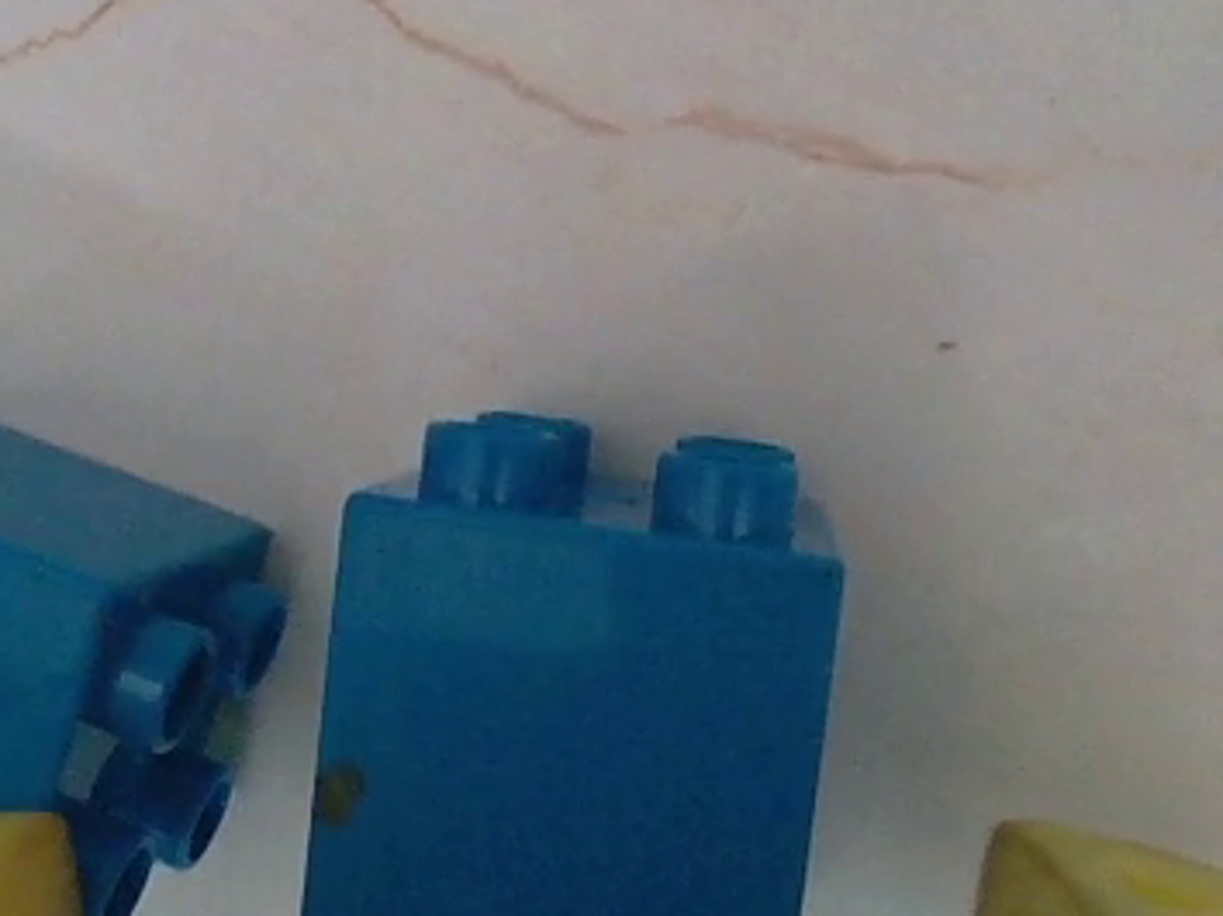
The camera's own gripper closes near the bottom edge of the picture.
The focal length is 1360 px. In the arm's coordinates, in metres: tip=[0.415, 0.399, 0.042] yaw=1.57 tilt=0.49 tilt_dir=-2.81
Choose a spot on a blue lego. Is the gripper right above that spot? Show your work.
Blue lego: pixel (582, 665)
Going straight down, the gripper lands at: (531, 883)
Gap right in the image ≈ 0.004 m
Gap up in the image ≈ 0.017 m
Image right, in the arm's axes = (cos(yaw), sin(yaw)) = (cos(1.57), sin(1.57)) = (0.001, 1.000)
Image up, in the arm's axes = (-sin(yaw), cos(yaw)) = (-1.000, 0.001)
Move = gap right × image right + gap up × image up = 0.004 × (0.001, 1.000) + 0.017 × (-1.000, 0.001) = (-0.017, 0.004) m
New position = tip + move = (0.415, 0.399) + (-0.017, 0.004) = (0.398, 0.403) m
Distance to move = √((-0.017)² + 0.004²) = 0.017 m
Lined up (within 0.02 m)? 0.017 < 0.02, so yes
